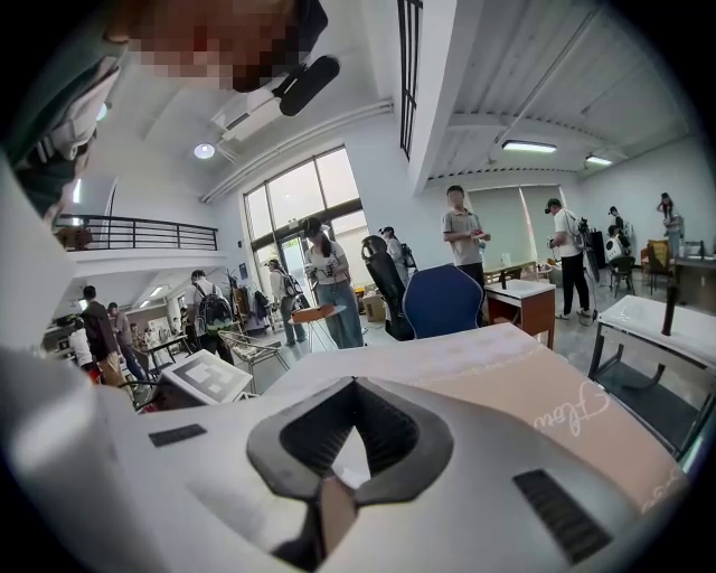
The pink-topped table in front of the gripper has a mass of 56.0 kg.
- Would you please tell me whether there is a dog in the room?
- No, there is no dog to be seen.
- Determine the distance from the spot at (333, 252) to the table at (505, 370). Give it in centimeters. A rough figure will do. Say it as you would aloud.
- one hundred forty-six centimetres
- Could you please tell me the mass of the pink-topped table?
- 56.0 kg
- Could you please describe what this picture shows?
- A fisheye view past a dark gripper shows a bright, high-ceilinged room where several people, some wearing backpacks and headgear, stand among tables and chairs.
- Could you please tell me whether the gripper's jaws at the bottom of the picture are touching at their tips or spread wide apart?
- Touching at their tips
